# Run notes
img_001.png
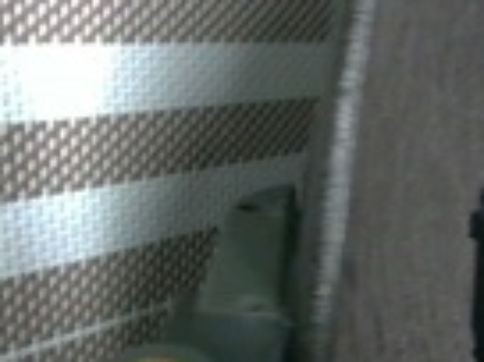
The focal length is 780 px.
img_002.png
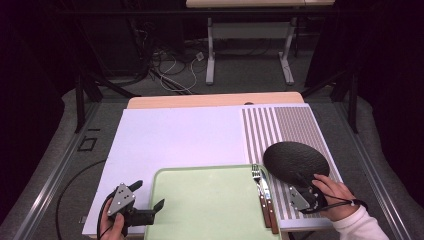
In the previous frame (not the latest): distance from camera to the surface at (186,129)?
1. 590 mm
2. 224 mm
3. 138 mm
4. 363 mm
3
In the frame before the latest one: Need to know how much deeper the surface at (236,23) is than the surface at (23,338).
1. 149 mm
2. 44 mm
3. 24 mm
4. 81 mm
3
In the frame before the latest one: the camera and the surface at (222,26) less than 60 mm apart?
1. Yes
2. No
2
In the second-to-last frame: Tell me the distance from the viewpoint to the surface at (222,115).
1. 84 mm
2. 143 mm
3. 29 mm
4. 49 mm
2
